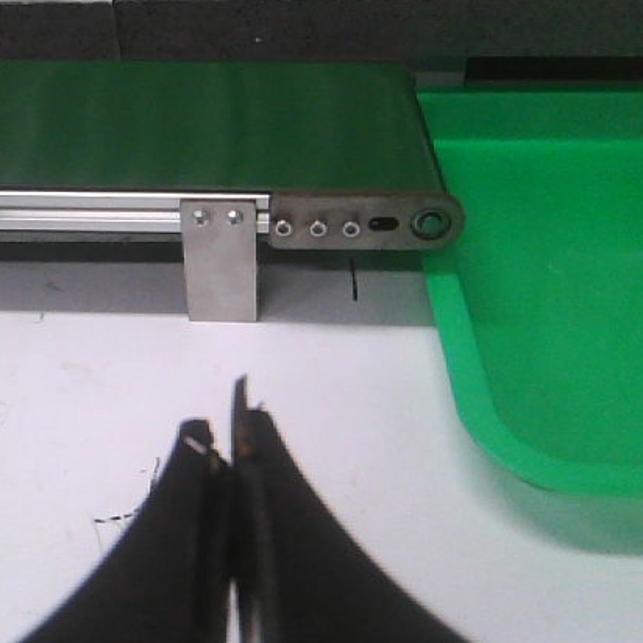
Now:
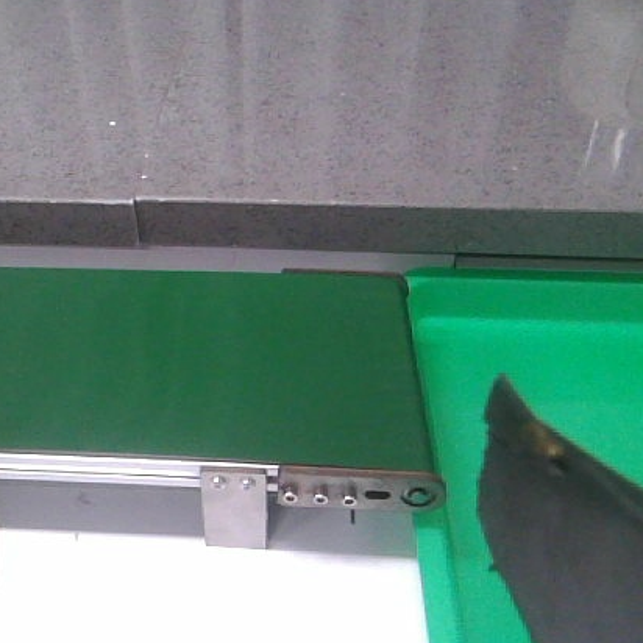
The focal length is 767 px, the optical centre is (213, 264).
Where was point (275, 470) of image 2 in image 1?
[266, 200]
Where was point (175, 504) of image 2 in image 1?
[157, 284]
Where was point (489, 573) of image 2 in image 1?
[513, 337]
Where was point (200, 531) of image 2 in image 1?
[184, 307]
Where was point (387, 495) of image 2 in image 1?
[395, 223]
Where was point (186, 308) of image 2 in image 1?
[168, 86]
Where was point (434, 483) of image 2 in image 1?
[449, 202]
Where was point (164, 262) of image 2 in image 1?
hidden
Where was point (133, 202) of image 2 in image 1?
[112, 0]
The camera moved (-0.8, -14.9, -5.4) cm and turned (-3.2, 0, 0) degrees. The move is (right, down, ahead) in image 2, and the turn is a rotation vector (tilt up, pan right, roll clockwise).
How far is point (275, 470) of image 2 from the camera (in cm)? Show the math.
Same point in image 1: (266, 200)
Lens distortion: small
Corrected for the turn = (266, 200) rotated by (3.2, 0, 0) degrees = (266, 157)
Shift in y = 157 − 470 = -313 px
Pixels from centre = 157 − 264 = -107 px
Depth = (focal length × move down − pixels from centre × move ahead) ÷ shift = (767 × (-14.9) − (-107) × (-5.4)) ÷ (-313) = (-11428.3 − 577.8) ÷ (-313) = -12006.1 ÷ (-313) = 38.4 cm
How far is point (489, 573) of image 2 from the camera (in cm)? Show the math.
Same point in image 1: (513, 337)
Lens distortion: small
Corrected for the turn = (513, 337) rotated by (3.2, 0, 0) degrees = (512, 294)
Shift in y = 294 − 573 = -279 px
Pixels from centre = 294 − 264 = 30 px
Depth = (focal length × move down − pixels from centre × move ahead) ÷ shift = (767 × (-14.9) − 30 × (-5.4)) ÷ (-279) = (-11428.3 − (-162)) ÷ (-279) = -11266.3 ÷ (-279) = 40.4 cm
